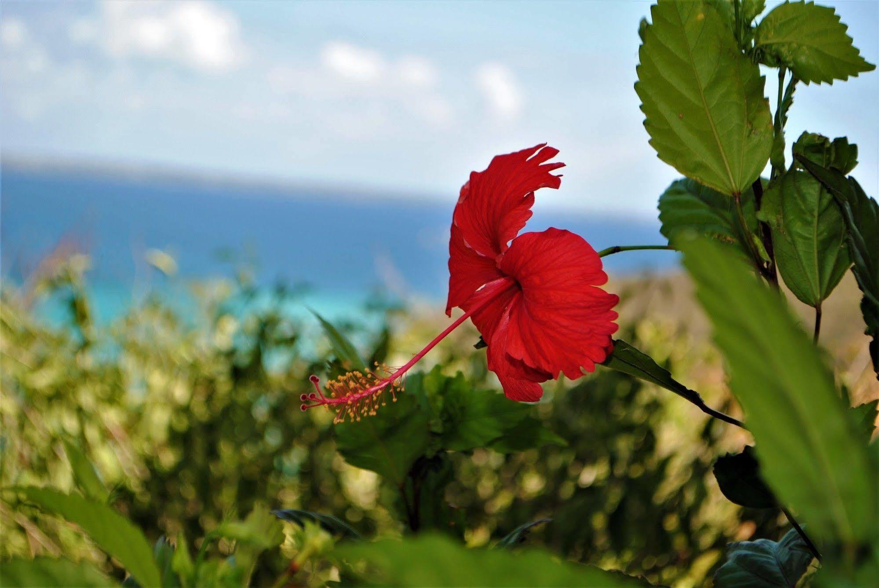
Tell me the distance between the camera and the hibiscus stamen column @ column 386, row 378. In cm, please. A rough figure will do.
37
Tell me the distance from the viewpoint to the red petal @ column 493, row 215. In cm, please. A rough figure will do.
36
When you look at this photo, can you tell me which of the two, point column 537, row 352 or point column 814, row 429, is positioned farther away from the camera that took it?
point column 537, row 352
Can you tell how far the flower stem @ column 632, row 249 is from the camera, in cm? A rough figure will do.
34
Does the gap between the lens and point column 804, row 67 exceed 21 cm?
Yes.
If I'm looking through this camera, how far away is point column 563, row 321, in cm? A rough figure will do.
33
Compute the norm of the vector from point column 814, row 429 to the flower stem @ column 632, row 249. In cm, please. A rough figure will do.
13
